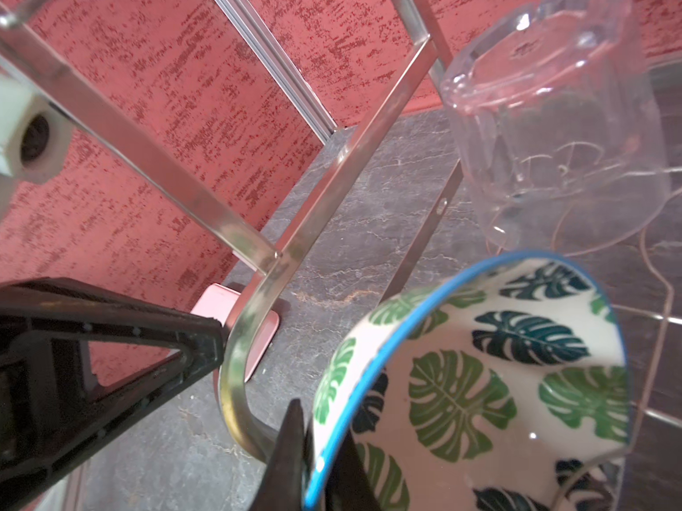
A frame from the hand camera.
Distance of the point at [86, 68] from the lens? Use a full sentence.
The distance between the lens and the point at [86, 68] is 412 mm.
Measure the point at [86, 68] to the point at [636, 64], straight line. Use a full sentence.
The distance from the point at [86, 68] to the point at [636, 64] is 612 mm.
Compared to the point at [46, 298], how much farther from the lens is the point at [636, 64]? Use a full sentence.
Along the optical axis, the point at [636, 64] is offset behind the point at [46, 298] by 30 mm.
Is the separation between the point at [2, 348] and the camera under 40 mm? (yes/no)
No
